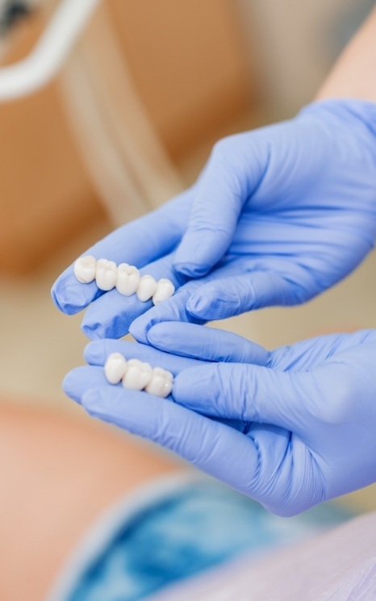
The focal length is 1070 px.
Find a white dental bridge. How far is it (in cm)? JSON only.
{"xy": [122, 279], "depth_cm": 40.6}
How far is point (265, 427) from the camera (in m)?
0.396
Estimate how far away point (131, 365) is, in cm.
37.6
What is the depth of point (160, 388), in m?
0.379
